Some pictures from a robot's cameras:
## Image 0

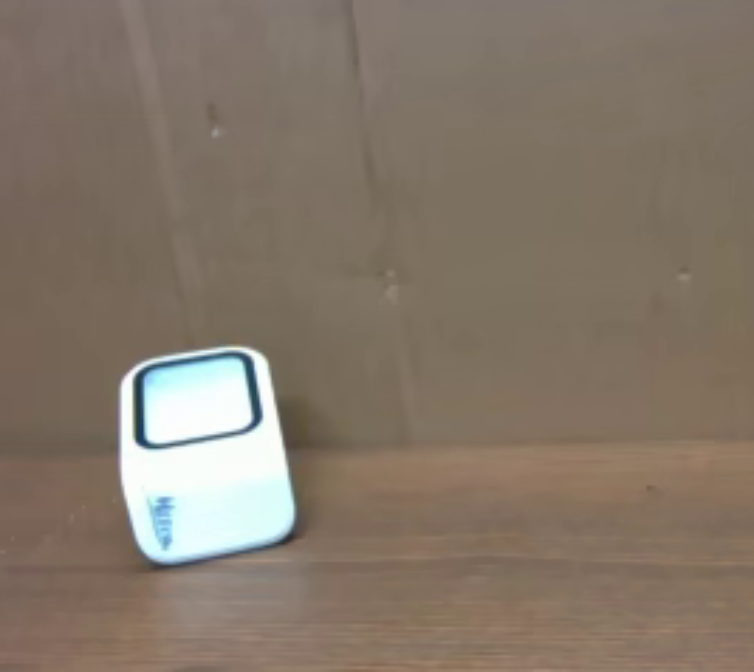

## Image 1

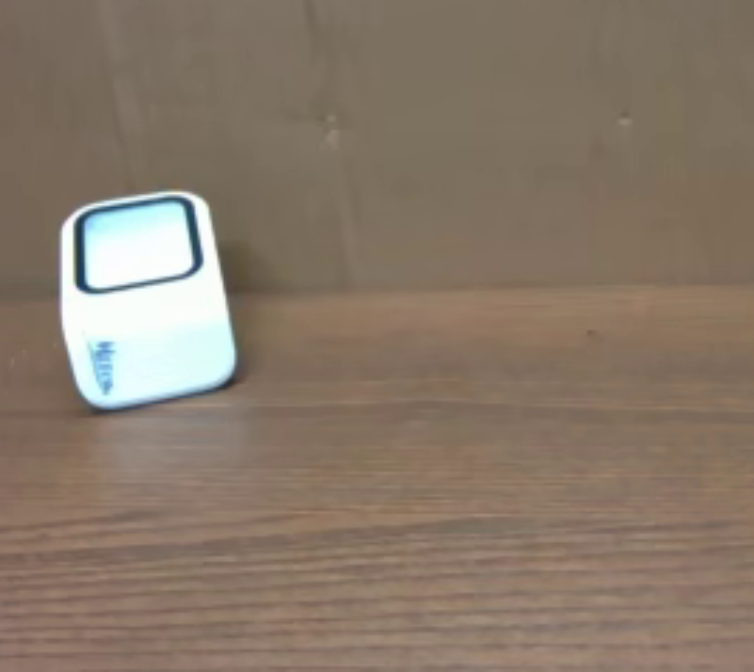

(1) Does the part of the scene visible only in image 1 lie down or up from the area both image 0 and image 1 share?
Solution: down
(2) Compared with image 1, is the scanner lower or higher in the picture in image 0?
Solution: lower
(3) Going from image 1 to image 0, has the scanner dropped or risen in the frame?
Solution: dropped
